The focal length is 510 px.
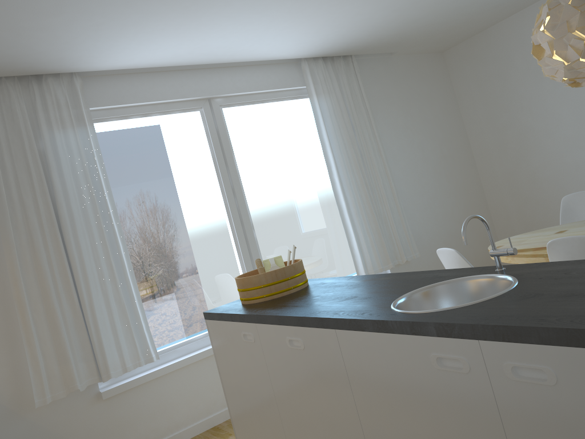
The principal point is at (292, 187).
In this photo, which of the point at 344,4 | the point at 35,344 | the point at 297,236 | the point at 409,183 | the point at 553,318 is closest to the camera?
the point at 553,318

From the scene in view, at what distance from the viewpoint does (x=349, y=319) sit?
167 cm

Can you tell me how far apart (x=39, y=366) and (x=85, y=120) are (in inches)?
64.4

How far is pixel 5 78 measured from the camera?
3.34 metres

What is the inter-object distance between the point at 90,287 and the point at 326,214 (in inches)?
85.8

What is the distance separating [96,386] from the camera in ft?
10.9

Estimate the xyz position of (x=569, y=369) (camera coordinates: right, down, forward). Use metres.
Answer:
(0.58, 0.38, 1.07)

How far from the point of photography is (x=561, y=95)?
489 centimetres

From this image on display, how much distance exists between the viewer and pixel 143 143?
3912 mm

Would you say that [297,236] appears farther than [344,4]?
Yes

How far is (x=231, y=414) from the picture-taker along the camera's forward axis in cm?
269

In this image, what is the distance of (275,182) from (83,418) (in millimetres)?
2290

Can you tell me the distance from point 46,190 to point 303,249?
2.13m

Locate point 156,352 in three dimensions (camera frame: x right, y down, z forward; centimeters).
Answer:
(-95, 115, 353)

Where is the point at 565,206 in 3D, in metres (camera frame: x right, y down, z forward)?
(2.26, 0.15, 4.17)

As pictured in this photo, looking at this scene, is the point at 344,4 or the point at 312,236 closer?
the point at 344,4

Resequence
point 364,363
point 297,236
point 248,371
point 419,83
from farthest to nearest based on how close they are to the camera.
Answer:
point 419,83 > point 297,236 > point 248,371 > point 364,363

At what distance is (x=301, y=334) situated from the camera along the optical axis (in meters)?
1.94

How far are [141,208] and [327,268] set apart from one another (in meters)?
1.74

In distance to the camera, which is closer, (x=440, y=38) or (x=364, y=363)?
(x=364, y=363)

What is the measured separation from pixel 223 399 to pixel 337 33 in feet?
10.00

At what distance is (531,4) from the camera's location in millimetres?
4933

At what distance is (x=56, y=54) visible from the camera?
320 centimetres
